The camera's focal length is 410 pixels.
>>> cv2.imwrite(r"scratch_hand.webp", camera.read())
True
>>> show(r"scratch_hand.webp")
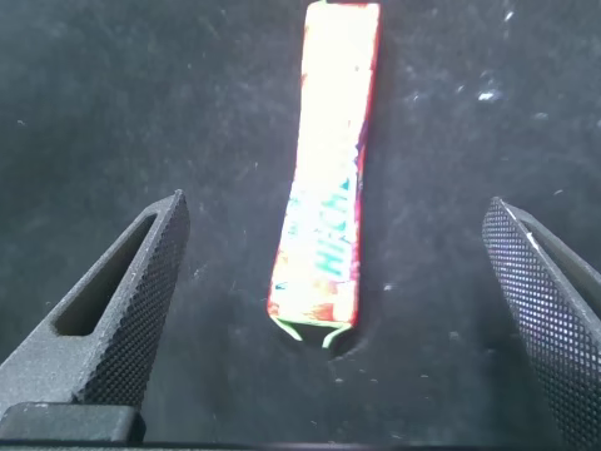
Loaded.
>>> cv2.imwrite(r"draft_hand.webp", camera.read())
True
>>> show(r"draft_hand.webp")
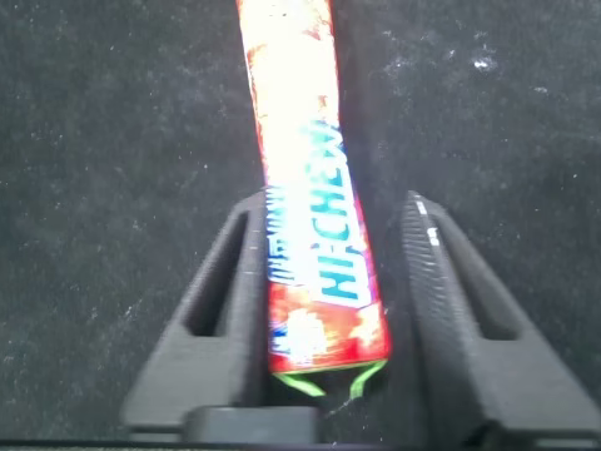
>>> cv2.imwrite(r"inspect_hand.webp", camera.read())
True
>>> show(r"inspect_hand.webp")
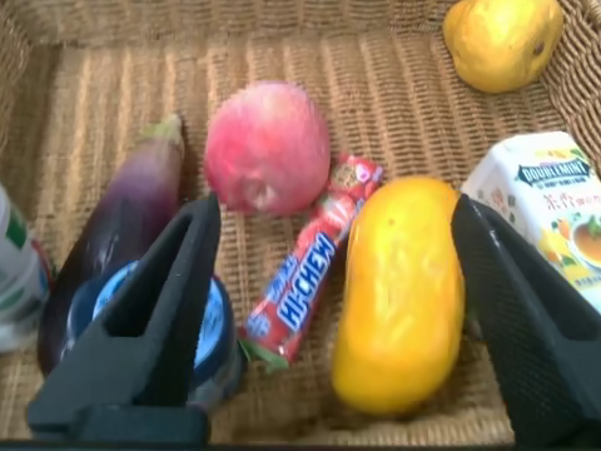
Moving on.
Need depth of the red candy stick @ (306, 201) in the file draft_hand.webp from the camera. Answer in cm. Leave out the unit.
10.1
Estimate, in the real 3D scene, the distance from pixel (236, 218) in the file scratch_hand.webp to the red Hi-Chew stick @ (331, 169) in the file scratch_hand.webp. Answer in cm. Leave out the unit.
4.7
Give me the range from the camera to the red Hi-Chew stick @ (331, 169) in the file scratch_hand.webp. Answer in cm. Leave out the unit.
14.1
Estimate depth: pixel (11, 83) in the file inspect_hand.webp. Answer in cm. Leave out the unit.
27.8
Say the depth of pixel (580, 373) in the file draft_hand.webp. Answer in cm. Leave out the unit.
10.6
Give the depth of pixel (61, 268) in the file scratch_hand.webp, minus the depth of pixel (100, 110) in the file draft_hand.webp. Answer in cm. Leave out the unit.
3.3
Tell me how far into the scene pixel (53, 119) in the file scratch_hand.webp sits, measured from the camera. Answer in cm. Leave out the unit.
18.6
